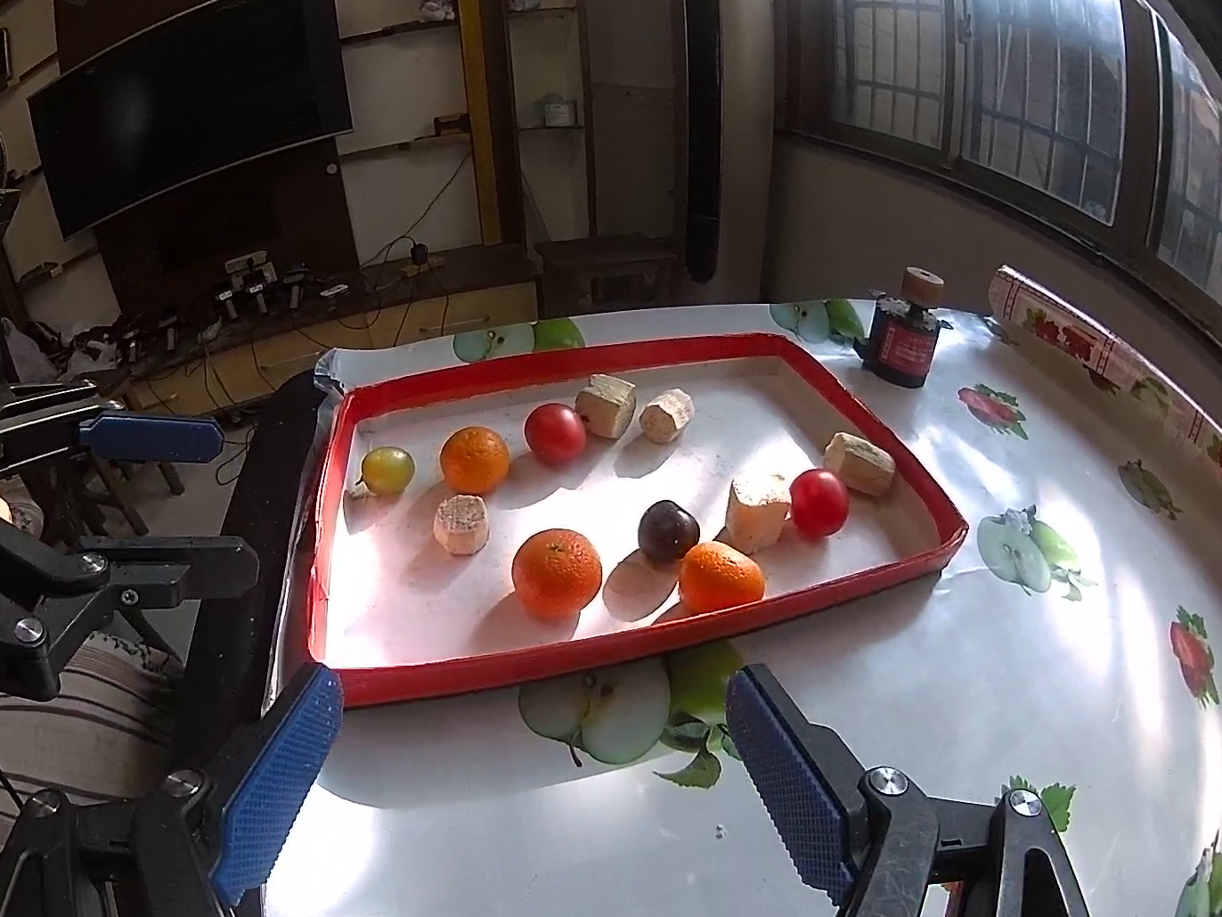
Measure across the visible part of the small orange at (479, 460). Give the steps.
Real size: about 3.5 cm
Endpoints: (439, 460), (509, 460)
Size in pixels = 509 - 439 = 70 px
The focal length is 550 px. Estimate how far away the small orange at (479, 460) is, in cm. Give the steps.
Depth = focal length * real size / size in pixels = 550 * 3.5 / 70 = 27.5 cm
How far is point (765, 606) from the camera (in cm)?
18.8
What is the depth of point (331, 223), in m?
1.778
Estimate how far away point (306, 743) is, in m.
0.095
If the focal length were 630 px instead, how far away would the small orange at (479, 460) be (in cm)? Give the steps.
Depth = focal length * real size / size in pixels = 630 * 3.5 / 70 = 31.5 cm
